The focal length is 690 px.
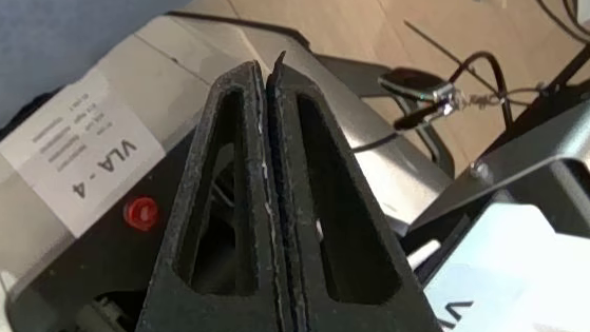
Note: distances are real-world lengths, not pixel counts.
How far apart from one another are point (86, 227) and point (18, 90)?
0.859 feet

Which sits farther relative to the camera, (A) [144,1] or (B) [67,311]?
(B) [67,311]

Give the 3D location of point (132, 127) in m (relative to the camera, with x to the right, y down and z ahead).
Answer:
(-0.132, -0.031, 0.544)

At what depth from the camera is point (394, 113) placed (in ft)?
2.35

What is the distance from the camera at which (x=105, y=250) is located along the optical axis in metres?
0.54

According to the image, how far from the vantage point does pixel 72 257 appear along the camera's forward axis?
53.0 centimetres

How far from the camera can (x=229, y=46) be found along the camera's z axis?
1.927 feet

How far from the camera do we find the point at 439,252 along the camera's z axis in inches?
13.93

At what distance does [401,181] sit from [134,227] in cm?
26.8

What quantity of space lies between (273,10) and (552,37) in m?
0.51

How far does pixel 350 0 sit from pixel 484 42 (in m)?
0.25

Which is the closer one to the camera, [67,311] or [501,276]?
[501,276]

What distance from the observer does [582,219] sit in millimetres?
371

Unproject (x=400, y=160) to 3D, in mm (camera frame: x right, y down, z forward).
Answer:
(100, -6, 690)

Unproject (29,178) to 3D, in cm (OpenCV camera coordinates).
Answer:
(-20.2, 1.0, 50.3)

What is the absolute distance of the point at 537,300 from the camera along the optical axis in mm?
297

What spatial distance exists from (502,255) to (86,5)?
21.4 centimetres

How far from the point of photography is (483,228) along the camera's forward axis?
0.35 metres

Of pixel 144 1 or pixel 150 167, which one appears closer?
pixel 144 1

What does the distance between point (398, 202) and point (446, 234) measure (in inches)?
12.86

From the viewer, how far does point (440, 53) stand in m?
1.02
